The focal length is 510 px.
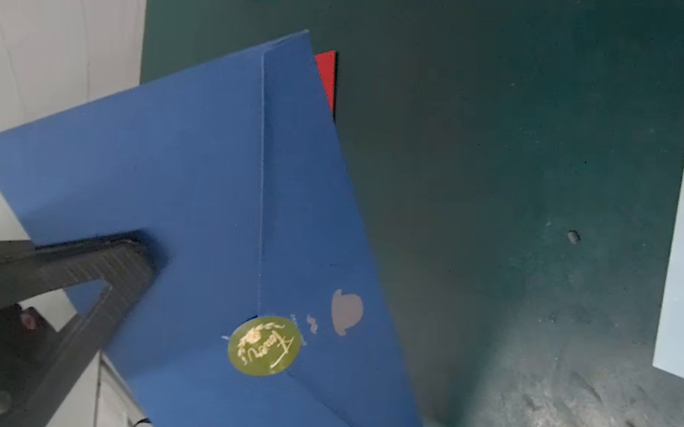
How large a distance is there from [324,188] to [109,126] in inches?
3.32

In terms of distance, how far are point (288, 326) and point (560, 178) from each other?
14.0cm

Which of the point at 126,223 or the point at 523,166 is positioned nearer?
the point at 126,223

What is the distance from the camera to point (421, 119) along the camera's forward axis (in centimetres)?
29.9

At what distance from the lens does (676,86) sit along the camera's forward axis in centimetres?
19.1

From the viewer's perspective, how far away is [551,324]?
0.776ft

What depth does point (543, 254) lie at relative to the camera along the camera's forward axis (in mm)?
238

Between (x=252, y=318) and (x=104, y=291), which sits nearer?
(x=104, y=291)

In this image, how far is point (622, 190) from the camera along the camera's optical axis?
208 mm

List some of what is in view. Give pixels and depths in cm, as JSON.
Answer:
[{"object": "round gold sticker", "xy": [263, 346], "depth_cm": 23.4}]

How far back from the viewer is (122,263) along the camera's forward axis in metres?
0.20

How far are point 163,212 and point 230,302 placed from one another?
47mm

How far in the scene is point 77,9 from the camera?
0.70 metres

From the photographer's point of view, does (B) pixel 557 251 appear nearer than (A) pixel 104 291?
No

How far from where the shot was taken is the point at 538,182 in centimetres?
23.9

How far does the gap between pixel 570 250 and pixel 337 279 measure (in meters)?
0.11

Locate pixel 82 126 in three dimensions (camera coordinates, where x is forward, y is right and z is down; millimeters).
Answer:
(184, -92, -30)

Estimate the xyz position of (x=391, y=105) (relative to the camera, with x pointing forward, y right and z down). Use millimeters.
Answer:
(320, 33, -65)
